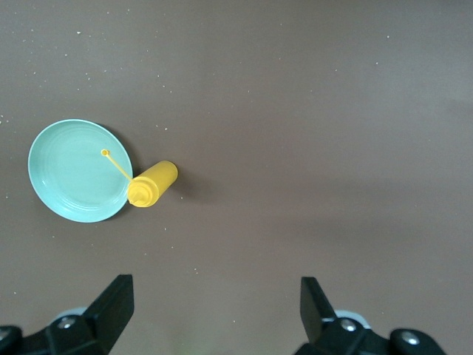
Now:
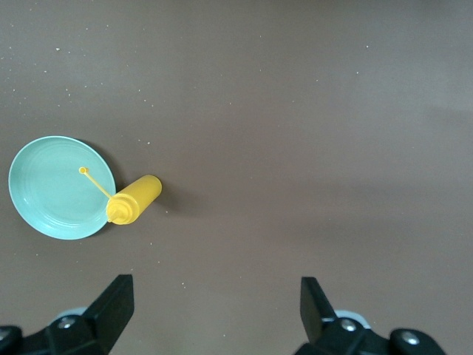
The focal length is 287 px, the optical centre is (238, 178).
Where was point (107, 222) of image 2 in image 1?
[124, 206]
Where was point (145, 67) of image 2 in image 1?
[164, 53]
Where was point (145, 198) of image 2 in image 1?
[163, 182]
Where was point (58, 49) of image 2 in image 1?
[78, 32]
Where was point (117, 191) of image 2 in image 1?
[134, 175]
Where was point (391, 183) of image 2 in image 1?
[406, 175]
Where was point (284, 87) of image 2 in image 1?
[302, 76]
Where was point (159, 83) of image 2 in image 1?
[178, 69]
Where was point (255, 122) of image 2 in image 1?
[272, 110]
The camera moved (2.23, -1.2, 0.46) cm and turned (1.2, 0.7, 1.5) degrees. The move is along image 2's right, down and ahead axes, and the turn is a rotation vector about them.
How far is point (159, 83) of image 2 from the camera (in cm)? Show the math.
Same point in image 1: (178, 69)
Lens distortion: small
Without the rotation = (178, 69) rotated by (-1.2, -0.7, -1.5) degrees = (172, 77)
Parallax in x = 172 − 159 = 13 px
Pixels from centre = 172 − 238 = -66 px
Depth = (focal length × move right − pixels from centre × move ahead) ÷ parallax = (287 × 2.23 − (-66) × 0.46) ÷ 13 = (640.01 − (-30.36)) ÷ 13 = 670.37 ÷ 13 = 51.6 cm
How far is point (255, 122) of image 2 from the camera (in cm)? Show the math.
Same point in image 1: (272, 110)
Lens distortion: small
Without the rotation = (272, 110) rotated by (-1.2, -0.7, -1.5) degrees = (267, 116)
Parallax in x = 267 − 255 = 12 px
Pixels from centre = 267 − 238 = 29 px
Depth = (focal length × move right − pixels from centre × move ahead) ÷ parallax = (287 × 2.23 − 29 × 0.46) ÷ 12 = (640.01 − 13.34) ÷ 12 = 626.67 ÷ 12 = 52.2 cm
